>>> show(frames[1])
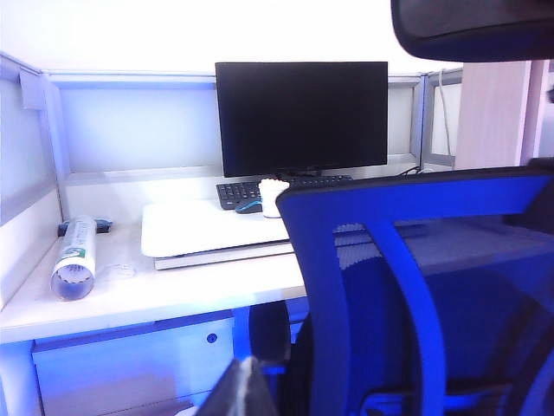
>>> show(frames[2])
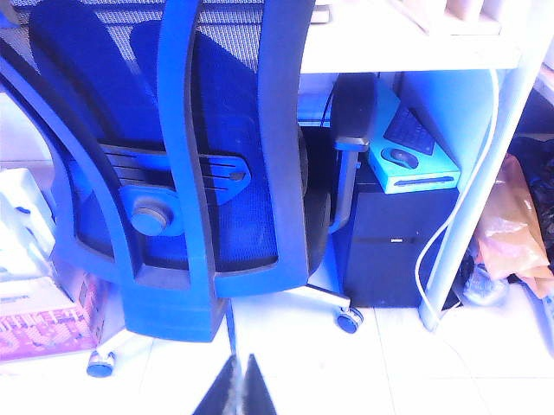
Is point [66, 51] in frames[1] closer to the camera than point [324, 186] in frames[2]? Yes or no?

no

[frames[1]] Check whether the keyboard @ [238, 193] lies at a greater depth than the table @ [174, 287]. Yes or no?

yes

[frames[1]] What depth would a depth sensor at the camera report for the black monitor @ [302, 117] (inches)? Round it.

45 in

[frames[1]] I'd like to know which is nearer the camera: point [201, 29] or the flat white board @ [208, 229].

the flat white board @ [208, 229]

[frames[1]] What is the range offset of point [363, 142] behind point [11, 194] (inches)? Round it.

17 in

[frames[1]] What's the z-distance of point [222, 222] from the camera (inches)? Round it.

40 in

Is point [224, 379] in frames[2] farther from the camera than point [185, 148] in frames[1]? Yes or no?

no

